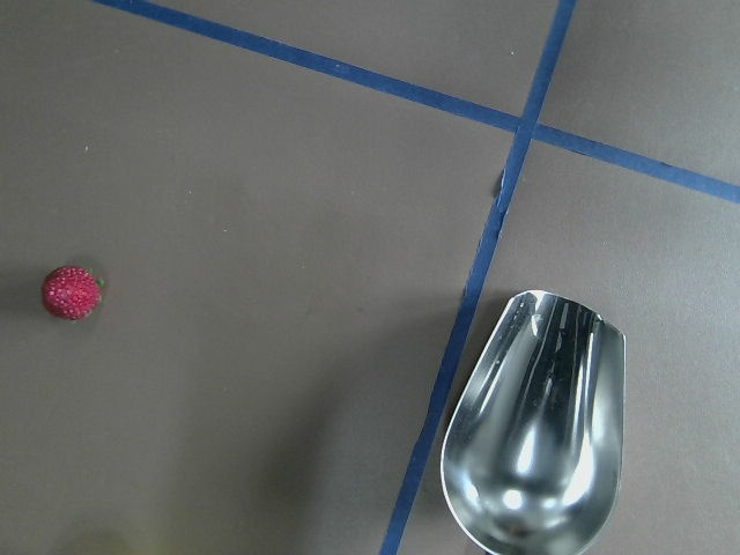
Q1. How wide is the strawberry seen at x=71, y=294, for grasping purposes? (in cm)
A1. Around 3.2 cm across.

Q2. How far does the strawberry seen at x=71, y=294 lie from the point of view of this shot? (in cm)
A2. About 30.7 cm from the camera.

